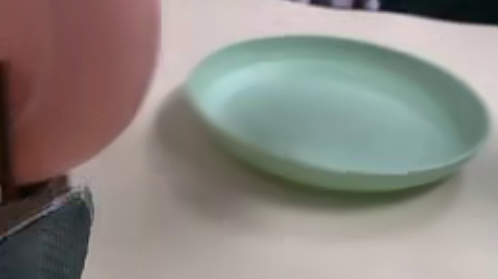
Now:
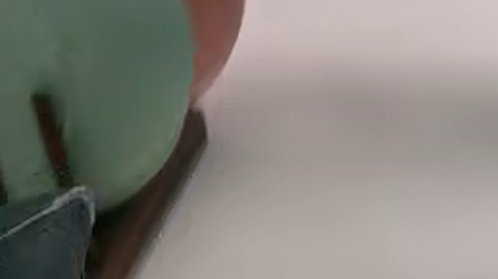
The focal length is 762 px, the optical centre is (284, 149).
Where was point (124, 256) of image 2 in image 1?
out of view
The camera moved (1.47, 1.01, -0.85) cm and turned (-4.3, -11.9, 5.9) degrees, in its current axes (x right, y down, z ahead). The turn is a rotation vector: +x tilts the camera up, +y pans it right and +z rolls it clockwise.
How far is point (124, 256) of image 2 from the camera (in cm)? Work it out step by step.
Match in image 1: out of view, so can't triangulate
Depth by eye ≈ 31.7 cm
